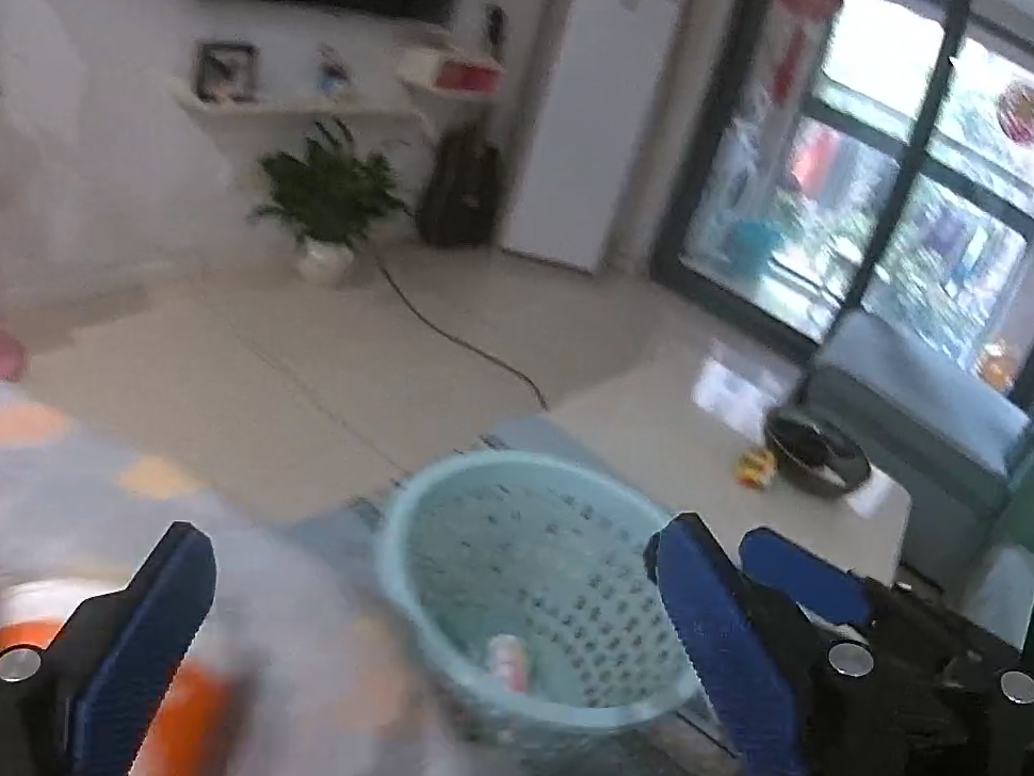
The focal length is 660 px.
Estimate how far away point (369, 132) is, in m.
2.295
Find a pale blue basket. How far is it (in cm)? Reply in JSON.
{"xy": [494, 543], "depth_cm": 60.7}
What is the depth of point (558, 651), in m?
0.624
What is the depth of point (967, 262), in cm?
279.0
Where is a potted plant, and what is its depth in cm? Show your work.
Pixel: (334, 191)
Edge pixels: (280, 153), (366, 239)
Span in the image = sqrt((366 - 280)**2 + (239 - 153)**2) = 122 px
Real span ~ 39.7 cm
Depth = focal length * real span / span in the image = 660 * 39.7 / 122 = 214.8 cm
